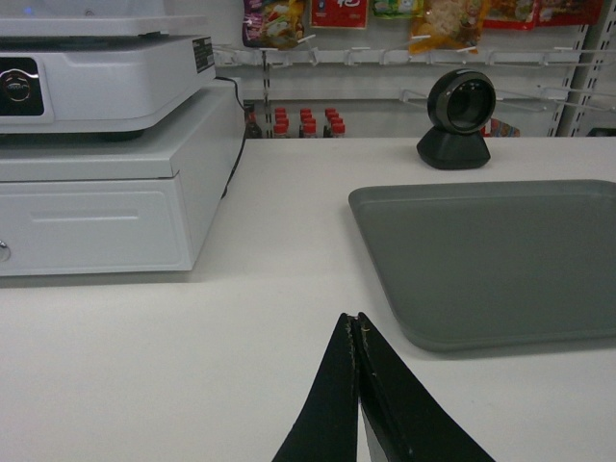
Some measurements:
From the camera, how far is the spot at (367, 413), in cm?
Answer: 8.7 centimetres, roughly.
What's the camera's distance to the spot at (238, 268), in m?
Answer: Depth: 0.356 metres.
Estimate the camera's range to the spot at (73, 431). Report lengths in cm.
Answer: That's 21.6 centimetres.
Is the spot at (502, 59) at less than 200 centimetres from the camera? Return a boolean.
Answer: true
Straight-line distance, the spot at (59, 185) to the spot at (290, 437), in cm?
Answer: The distance is about 29.5 centimetres.
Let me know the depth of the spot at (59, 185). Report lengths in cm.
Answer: Its depth is about 28.4 centimetres.
